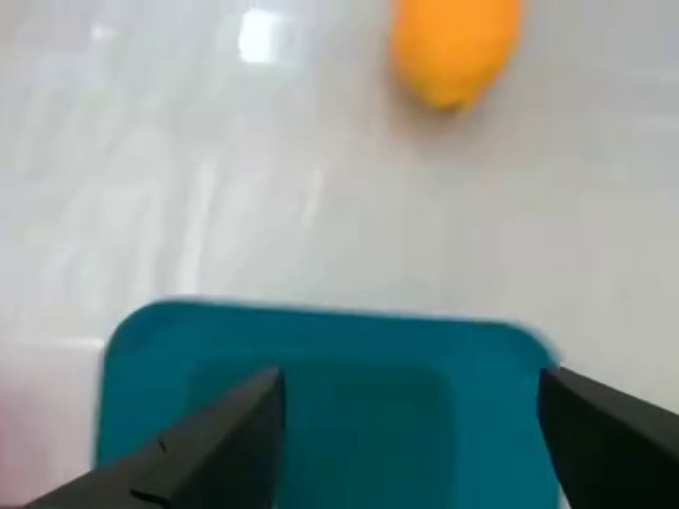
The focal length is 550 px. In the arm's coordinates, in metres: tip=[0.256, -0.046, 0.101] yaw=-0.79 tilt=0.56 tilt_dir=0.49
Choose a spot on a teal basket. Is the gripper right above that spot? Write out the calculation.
Teal basket: at (416, 499)
Where the gripper would land: (344, 406)
Error right in the picture ≈ 0.029 m
Error up in the picture ≈ -0.036 m
Picture right, in the arm's axes = (cos(yaw), sin(yaw)) = (cos(-0.79), sin(-0.79)) = (0.704, -0.710)
Picture up, in the arm's axes = (-sin(yaw), cos(yaw)) = (0.710, 0.704)
Move = error right × picture right + error up × picture up = 0.029 × (0.704, -0.710) + (-0.036) × (0.710, 0.704) = (-0.005, -0.046) m
Goal = tip + move = (0.256, -0.046) + (-0.005, -0.046) = (0.251, -0.092) m
Length of the move = √((-0.005)² + (-0.046)²) = 0.046 m
Lined up (within 0.02 m)? 0.046 ≥ 0.02, so no
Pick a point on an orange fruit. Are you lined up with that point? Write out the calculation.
Orange fruit: at (453, 34)
Where the gripper would land: (344, 406)
Error right in the picture ≈ 0.032 m
Error up in the picture ≈ 0.129 m
Picture right, in the arm's axes = (cos(yaw), sin(yaw)) = (cos(-0.79), sin(-0.79)) = (0.704, -0.710)
Picture up, in the arm's axes = (-sin(yaw), cos(yaw)) = (0.710, 0.704)
Move = error right × picture right + error up × picture up = 0.032 × (0.704, -0.710) + 0.129 × (0.710, 0.704) = (0.114, 0.068) m
Goal = tip + move = (0.256, -0.046) + (0.114, 0.068) = (0.370, 0.022) m
Length of the move = √(0.114² + 0.068²) = 0.133 m
Lined up (within 0.02 m)? 0.133 ≥ 0.02, so no
